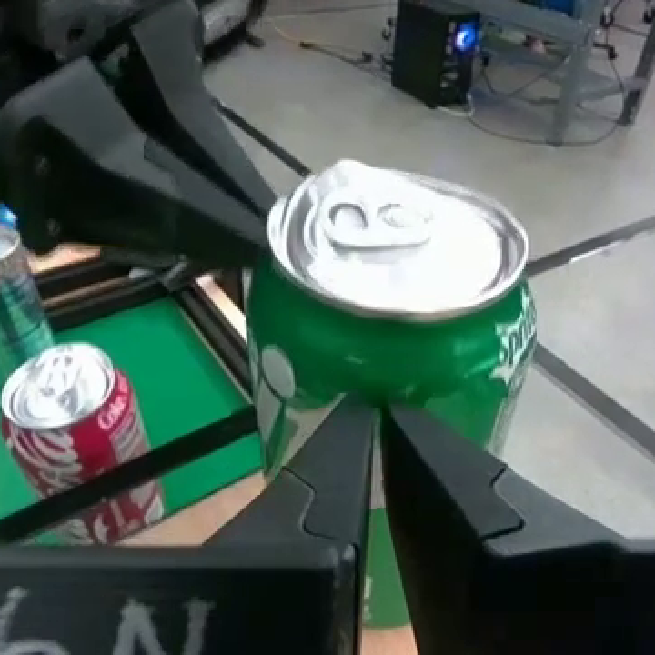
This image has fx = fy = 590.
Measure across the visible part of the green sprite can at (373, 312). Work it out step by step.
Actual size: about 6.0 cm
Opposite edges: (248, 324), (530, 297)
Size in the image = sqrt((530 - 248)^2 + (324 - 297)^2) = 283 px
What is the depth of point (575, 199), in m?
2.51
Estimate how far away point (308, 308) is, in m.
0.12
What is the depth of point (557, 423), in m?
1.56
